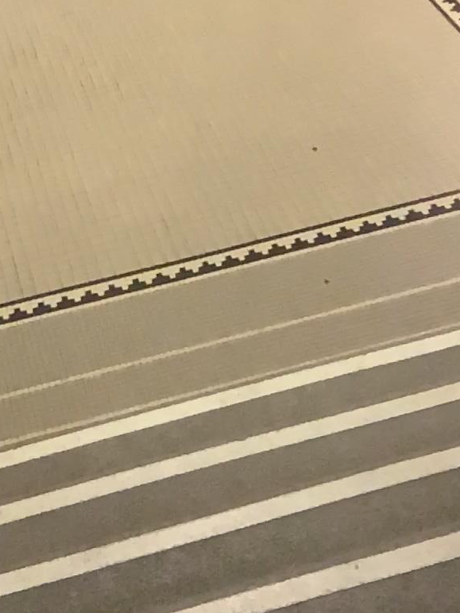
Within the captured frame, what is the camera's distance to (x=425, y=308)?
386 cm

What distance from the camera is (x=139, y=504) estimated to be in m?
2.97

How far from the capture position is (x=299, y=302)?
13.1ft

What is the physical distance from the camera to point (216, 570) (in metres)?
2.63

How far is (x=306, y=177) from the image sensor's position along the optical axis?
14.5ft

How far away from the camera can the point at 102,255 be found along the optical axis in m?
4.19

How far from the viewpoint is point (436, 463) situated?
2.88 m

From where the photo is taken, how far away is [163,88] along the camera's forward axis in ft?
16.1

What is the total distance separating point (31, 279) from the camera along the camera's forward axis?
13.6 feet
